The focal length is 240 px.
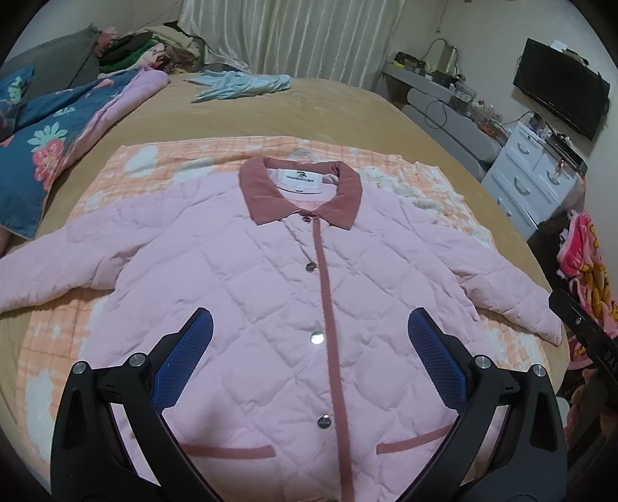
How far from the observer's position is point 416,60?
193.8 cm

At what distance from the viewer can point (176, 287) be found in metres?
0.26

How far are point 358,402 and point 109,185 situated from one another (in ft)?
2.05

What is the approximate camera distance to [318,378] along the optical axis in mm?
227

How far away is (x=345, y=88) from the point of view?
4.145 feet

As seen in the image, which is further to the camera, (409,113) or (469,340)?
(409,113)

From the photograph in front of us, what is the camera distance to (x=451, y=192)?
596mm

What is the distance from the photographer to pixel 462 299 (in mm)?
321

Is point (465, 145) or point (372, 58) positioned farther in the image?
point (372, 58)

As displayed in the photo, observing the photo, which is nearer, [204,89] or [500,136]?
[204,89]

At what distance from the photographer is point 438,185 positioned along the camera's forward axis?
607 mm

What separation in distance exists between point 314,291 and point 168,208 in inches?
10.58

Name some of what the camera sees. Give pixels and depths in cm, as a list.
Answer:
- dusty-rose corduroy collar [340,210]: 40.9 cm
- orange-and-white checked blanket [155,162]: 45.5 cm
- tan bed [348,112]: 89.8 cm

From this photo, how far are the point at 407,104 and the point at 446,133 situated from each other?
820mm

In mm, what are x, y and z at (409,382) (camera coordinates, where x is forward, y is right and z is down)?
(233, 121, 163)

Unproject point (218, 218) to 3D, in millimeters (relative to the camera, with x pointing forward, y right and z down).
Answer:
(351, -141, -43)

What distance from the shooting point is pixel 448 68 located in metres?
1.71

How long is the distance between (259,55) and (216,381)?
271.6cm
